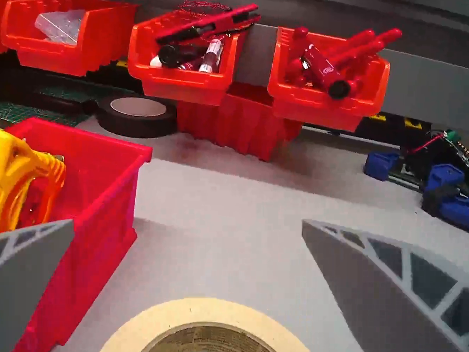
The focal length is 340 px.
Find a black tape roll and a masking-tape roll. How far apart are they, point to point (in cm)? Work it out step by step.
Black tape roll: at (136, 117), depth ≈ 43.8 cm
Masking-tape roll: at (192, 325), depth ≈ 17.3 cm
Difference in the image plane ≈ 13.9 cm
Depth difference = 43.8 − 17.3 = 26.5 cm
Total distance = √(difference in the image plane² + depth difference²) = √(13.9² + 26.5²) = 29.9 cm
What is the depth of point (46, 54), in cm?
35.4
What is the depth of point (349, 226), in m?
0.319
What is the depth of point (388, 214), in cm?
34.5
